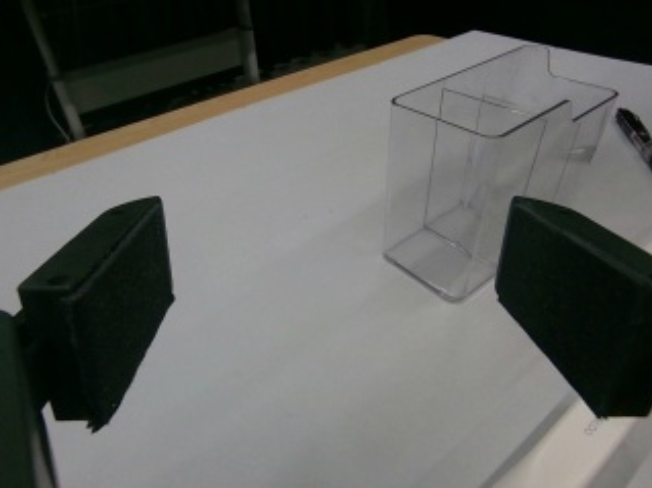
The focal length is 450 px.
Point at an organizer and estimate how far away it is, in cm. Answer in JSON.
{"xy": [481, 135], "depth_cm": 18.9}
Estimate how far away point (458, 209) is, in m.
0.218
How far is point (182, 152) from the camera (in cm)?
41.9
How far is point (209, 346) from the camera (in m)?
0.240
